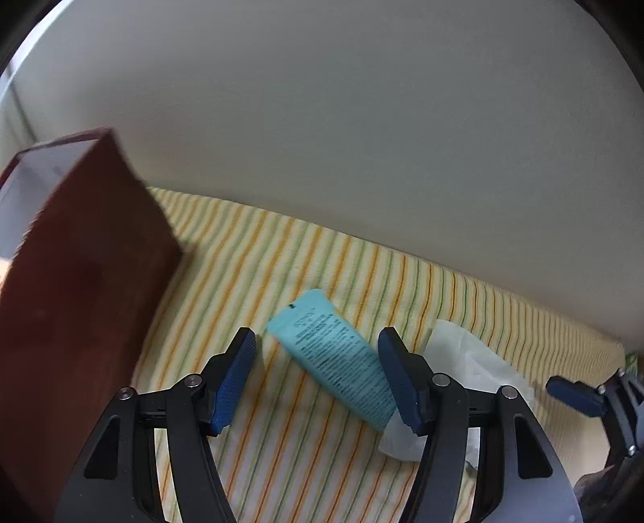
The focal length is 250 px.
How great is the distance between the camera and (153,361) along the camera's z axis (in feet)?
0.365

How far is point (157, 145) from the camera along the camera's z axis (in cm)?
13.8

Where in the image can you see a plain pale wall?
(362, 141)

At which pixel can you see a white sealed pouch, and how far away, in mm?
[467,362], 113 mm

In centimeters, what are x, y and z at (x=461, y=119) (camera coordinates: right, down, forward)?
(6.4, -6.5, 8.2)

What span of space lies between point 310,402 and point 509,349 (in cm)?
14.3

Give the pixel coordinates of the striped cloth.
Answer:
[250,262]

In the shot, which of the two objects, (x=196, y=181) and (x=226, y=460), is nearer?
(x=226, y=460)

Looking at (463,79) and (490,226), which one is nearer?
(463,79)

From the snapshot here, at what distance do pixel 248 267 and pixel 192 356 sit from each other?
0.207 feet

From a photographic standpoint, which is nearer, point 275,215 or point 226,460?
point 226,460

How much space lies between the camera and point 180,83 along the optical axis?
0.095 metres

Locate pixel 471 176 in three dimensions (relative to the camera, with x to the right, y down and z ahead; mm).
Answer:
(80, -47, 104)

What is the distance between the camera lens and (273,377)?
4.65 inches

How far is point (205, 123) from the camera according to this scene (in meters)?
0.119

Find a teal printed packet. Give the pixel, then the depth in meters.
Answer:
(334, 354), 0.122 meters

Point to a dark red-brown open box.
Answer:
[81,282]

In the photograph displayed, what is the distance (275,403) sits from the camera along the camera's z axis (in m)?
0.112

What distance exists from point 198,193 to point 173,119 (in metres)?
0.069

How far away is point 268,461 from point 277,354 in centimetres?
6.0

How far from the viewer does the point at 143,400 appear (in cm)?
6.2

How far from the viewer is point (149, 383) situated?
10.5 cm
